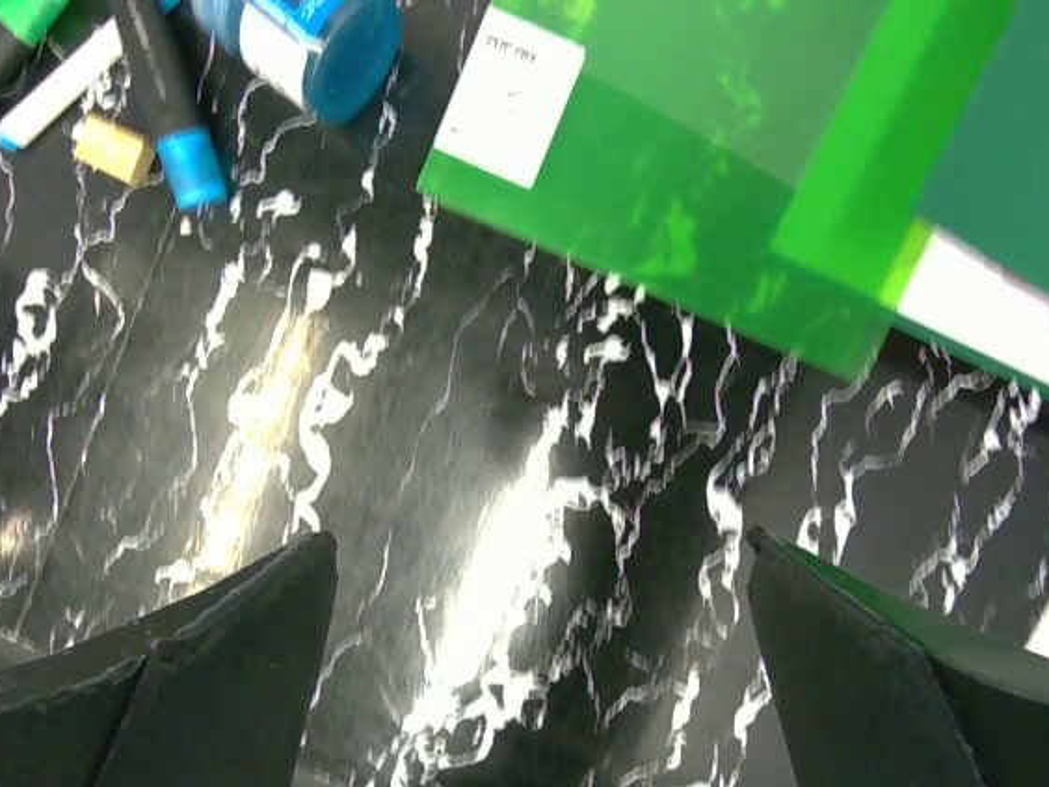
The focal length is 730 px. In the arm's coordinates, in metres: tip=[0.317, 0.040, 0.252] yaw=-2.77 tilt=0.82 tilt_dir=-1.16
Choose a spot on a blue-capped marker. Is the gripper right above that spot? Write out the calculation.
Blue-capped marker: at (162, 92)
Spot straight below the gripper: (560, 467)
Gap right in the image ~ -0.199 m
Gap up in the image ~ 0.192 m
Image right, in the arm's axes = (cos(yaw), sin(yaw)) = (cos(-2.77), sin(-2.77)) = (-0.932, -0.363)
Image up, in the arm's axes = (-sin(yaw), cos(yaw)) = (0.363, -0.932)
Move = gap right * image right + gap up * image up = -0.199 * (-0.932, -0.363) + 0.192 * (0.363, -0.932) = (0.255, -0.107) m
Goal = tip + move = (0.317, 0.040) + (0.255, -0.107) = (0.572, -0.067) m
Length of the move = sqrt(0.255**2 + (-0.107)**2) = 0.277 m
Lined up (within 0.02 m)? 0.277 >= 0.02, so no
